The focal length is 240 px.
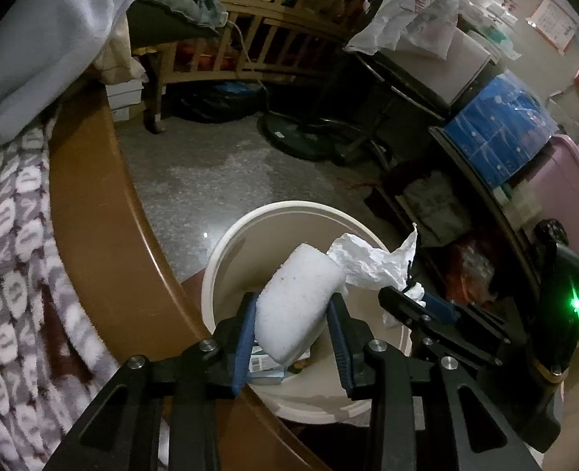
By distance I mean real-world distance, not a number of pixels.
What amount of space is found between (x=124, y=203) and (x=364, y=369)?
0.166 meters

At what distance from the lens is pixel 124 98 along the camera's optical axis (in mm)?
606

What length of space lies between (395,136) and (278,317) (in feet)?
4.120

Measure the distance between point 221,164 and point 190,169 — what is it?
0.111 metres

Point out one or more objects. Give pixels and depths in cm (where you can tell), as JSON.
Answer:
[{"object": "patterned blanket", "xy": [15, 260]}, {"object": "white foam block", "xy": [296, 296], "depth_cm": 10.5}]

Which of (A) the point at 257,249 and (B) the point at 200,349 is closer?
(B) the point at 200,349

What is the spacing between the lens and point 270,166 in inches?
34.47

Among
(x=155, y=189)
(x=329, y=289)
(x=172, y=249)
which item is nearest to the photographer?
(x=329, y=289)

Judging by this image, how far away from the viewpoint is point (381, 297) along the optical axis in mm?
175

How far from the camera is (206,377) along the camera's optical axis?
0.062 meters

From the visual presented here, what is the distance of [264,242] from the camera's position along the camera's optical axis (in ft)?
1.063

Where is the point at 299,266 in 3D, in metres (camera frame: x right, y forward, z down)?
(0.005, 0.111, 0.014)

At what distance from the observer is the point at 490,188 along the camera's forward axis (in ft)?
1.888

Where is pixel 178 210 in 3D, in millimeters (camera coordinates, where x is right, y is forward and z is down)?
(-319, 647, -75)

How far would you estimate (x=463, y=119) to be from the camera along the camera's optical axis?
0.578m

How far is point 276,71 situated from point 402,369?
1.061 m

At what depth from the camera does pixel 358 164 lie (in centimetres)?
111.6
